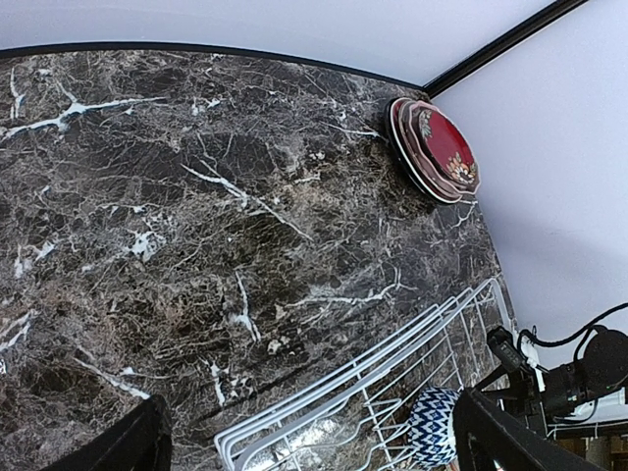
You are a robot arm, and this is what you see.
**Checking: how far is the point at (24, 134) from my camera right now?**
231 mm.

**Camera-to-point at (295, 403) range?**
305 mm.

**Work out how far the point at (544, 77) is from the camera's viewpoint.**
579 mm.

